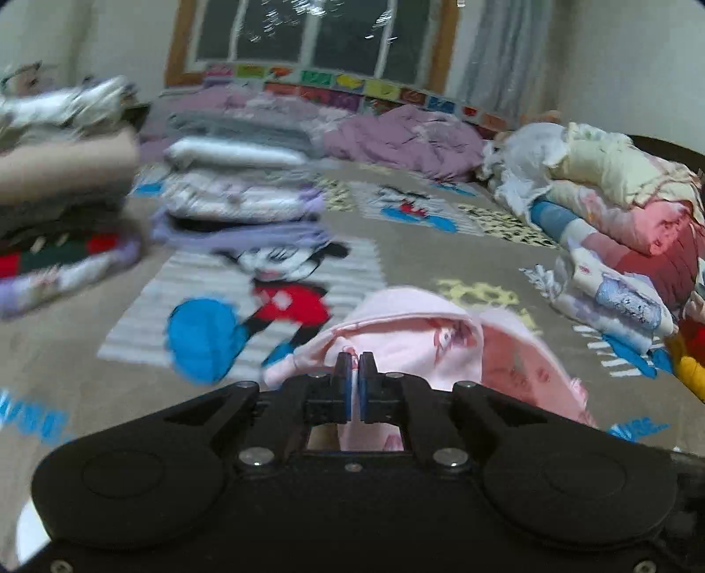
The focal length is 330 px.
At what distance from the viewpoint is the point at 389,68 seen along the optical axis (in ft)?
4.792

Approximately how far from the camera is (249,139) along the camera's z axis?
1.377ft

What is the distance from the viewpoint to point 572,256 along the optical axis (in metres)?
0.464

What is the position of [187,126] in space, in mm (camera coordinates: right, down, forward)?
(-232, -220, 376)

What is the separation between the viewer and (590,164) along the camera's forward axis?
0.720 m

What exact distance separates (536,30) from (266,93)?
63.18 inches

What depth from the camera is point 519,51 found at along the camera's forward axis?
1342 millimetres

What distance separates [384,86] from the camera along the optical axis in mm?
1477

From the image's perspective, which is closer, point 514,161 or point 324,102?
point 514,161

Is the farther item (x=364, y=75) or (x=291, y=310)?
(x=364, y=75)

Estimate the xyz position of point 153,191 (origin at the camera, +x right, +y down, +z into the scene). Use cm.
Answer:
(-45.4, -20.9, 62.4)

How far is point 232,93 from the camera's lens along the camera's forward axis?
4.208ft

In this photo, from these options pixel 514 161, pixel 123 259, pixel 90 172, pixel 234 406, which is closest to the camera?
pixel 234 406

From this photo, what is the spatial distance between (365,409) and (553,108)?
2.188m

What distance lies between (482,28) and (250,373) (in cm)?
198.1

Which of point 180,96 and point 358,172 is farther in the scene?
point 180,96

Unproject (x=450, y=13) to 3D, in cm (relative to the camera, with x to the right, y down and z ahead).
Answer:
(54.0, -151.1, 130.7)

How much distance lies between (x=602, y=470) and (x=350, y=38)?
1.851 metres

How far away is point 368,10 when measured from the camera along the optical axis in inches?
49.98

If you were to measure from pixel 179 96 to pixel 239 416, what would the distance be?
6.006 feet

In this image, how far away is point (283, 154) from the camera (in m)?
0.436

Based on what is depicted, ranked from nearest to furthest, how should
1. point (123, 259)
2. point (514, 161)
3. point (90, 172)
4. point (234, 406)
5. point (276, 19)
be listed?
point (234, 406)
point (90, 172)
point (123, 259)
point (514, 161)
point (276, 19)

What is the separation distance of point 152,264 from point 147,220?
167 millimetres
